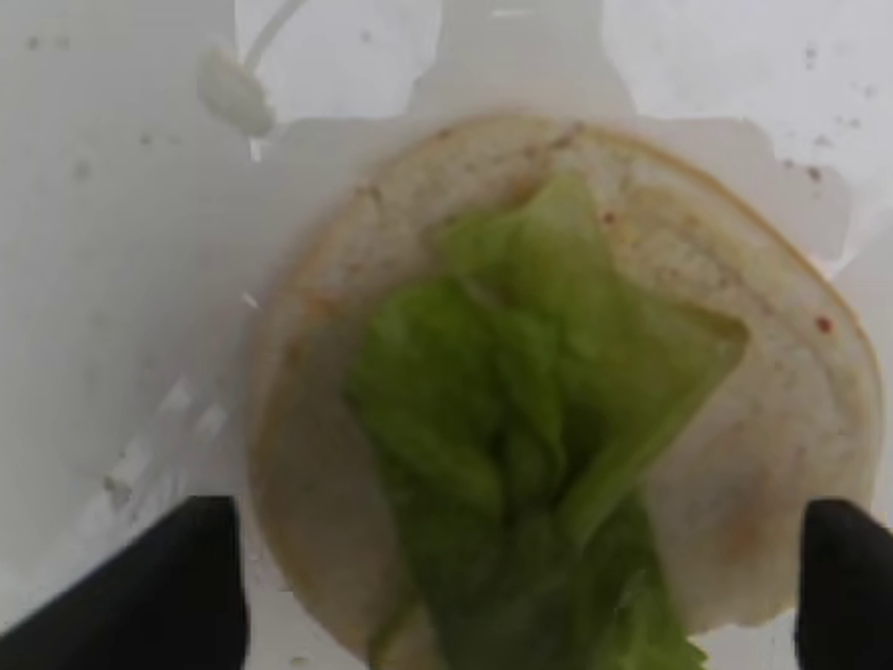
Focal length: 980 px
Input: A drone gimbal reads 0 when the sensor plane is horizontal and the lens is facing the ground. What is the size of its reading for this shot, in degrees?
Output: 25
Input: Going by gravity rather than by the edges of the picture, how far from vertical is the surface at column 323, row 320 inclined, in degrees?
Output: 75
